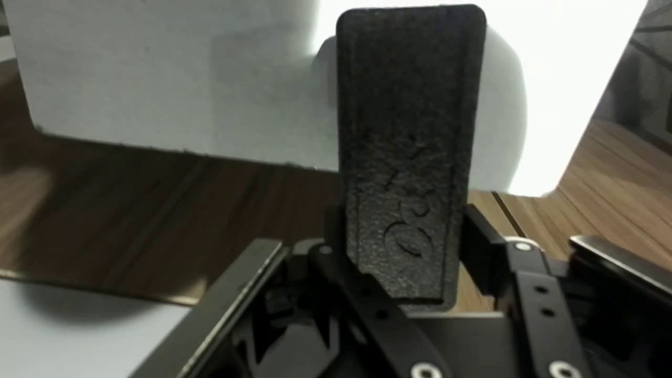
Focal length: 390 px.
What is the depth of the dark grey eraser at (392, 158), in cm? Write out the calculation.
Real size ≈ 4.9 cm
Edges: (338, 159), (470, 158)
Size in the image = √((470 - 338)² + (159 - 158)²) = 132 px
Depth = focal length × real size / size in the image = 390 × 4.9 / 132 = 14.5 cm
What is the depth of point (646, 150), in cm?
92.0
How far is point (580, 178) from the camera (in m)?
0.705
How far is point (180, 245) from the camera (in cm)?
39.9
